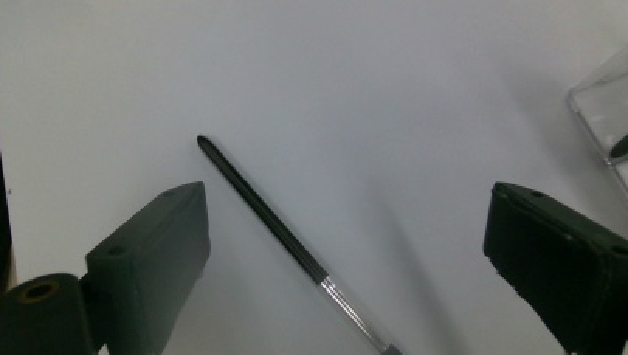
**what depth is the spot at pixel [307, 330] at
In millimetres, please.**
160 millimetres

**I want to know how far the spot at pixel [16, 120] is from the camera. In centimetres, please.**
20.7 centimetres

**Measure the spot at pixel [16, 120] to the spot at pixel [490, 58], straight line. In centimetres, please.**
28.4 centimetres

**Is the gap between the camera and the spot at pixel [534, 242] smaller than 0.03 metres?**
nope

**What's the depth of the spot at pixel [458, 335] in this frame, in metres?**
0.152 metres

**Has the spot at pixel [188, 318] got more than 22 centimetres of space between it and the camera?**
nope

